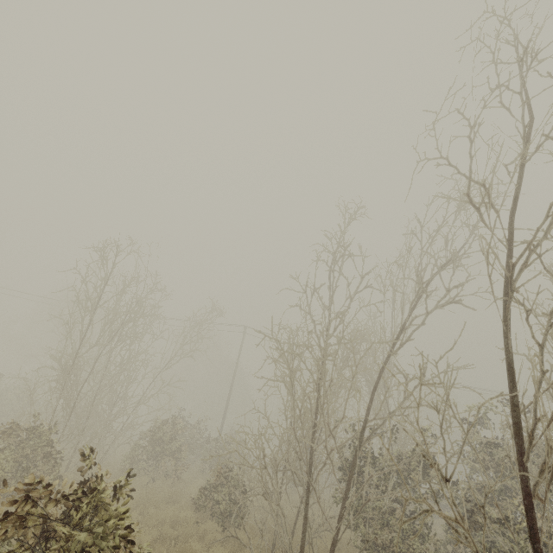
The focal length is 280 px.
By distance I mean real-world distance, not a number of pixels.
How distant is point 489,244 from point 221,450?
1990 cm

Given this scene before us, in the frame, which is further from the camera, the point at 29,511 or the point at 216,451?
the point at 216,451

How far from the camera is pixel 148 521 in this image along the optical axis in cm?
912

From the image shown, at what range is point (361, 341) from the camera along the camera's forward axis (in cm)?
1239

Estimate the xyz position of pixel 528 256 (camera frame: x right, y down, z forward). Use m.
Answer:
(3.59, -0.29, 3.94)

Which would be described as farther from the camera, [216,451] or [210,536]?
[216,451]

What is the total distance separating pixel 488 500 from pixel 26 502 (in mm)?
13307

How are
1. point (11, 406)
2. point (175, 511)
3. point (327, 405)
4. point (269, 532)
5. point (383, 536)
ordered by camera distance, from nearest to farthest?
point (383, 536) < point (327, 405) < point (175, 511) < point (269, 532) < point (11, 406)

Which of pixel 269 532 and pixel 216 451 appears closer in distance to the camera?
pixel 269 532

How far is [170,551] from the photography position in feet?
27.6

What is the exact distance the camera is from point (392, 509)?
360 inches

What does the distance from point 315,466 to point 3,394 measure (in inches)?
1071

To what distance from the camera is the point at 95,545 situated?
13.3ft

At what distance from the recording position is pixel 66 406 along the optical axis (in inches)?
466

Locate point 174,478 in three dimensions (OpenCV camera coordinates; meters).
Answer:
(-5.48, 10.89, 14.93)

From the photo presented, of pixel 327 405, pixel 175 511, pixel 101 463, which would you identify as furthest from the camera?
pixel 101 463

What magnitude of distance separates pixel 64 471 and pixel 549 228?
1909 centimetres

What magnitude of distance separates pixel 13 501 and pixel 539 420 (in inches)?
242

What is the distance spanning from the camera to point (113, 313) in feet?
42.3

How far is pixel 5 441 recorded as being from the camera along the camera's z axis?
28.8 ft
